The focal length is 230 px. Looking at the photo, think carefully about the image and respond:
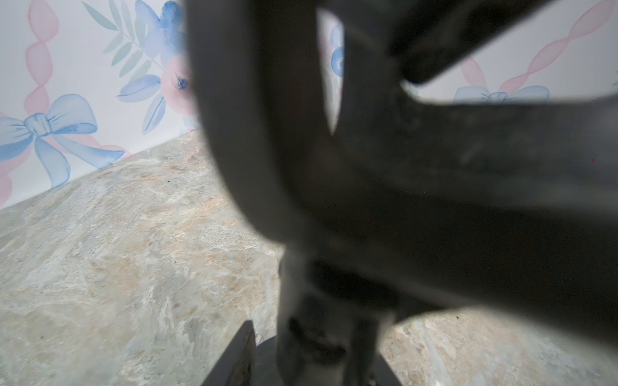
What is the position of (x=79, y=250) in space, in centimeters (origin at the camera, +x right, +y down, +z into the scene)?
(-26.5, 6.1, 25.5)

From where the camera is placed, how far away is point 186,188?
34.8cm

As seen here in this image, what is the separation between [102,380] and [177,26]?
55.4 cm

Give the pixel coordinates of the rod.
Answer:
(319, 330)

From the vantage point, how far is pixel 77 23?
347 mm

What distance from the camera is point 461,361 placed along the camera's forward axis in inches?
6.94

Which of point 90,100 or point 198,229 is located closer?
point 198,229

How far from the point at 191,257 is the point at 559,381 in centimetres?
32.5

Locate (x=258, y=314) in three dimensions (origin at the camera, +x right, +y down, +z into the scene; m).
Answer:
(-0.045, 0.101, 0.201)

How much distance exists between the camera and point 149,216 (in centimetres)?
29.9

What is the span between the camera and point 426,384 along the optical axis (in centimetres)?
16.5

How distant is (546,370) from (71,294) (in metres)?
0.409

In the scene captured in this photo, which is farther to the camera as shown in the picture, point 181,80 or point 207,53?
point 181,80

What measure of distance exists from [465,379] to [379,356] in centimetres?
16.1

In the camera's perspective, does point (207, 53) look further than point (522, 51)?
No

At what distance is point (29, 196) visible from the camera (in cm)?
34.3

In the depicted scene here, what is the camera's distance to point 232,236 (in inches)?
10.73

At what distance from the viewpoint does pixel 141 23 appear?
0.416 metres
